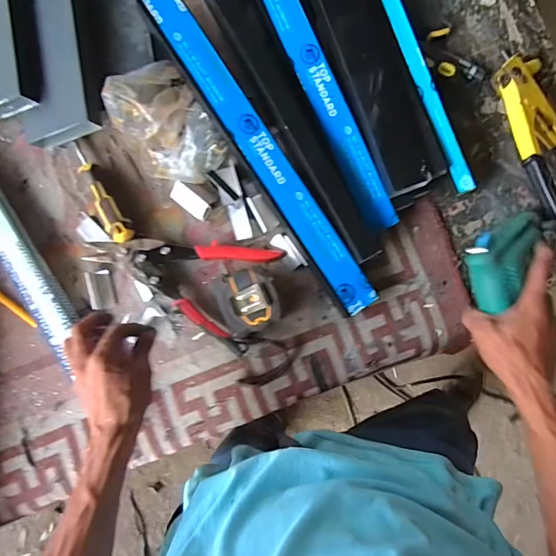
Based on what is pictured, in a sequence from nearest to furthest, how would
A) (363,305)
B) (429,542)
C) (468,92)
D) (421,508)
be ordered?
(429,542) < (421,508) < (363,305) < (468,92)

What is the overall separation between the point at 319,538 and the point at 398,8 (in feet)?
1.927

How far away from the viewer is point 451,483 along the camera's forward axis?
0.424 meters

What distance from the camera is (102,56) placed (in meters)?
0.567

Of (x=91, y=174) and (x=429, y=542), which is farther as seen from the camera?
(x=91, y=174)

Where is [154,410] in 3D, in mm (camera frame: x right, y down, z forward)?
(-156, 169, 551)

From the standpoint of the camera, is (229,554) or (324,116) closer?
(229,554)

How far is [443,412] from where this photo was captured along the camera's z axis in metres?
0.712

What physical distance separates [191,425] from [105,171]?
13.42 inches

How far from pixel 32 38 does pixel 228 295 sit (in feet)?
1.272

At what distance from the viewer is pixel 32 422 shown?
55.6cm

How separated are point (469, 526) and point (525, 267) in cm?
25.2

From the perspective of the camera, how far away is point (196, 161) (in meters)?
0.554

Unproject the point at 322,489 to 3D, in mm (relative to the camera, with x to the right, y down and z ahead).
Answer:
(37, 176, 350)

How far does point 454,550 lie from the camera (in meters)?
0.319

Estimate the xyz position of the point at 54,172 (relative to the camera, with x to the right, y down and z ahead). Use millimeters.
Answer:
(-288, -135, 582)

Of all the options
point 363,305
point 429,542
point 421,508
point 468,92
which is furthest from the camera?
point 468,92

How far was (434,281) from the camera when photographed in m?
0.566

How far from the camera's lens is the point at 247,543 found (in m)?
0.326

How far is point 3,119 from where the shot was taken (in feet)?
1.890

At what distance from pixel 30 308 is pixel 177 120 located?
0.964 ft

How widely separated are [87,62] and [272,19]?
229 millimetres

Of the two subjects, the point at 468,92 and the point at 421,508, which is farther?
the point at 468,92
